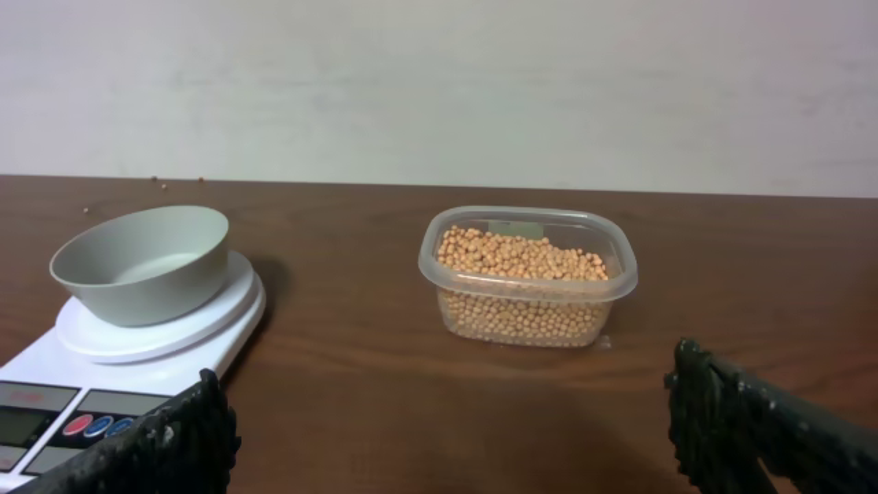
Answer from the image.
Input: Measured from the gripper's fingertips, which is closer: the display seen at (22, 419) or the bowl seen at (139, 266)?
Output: the display
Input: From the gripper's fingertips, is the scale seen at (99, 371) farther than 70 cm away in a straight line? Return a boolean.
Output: false
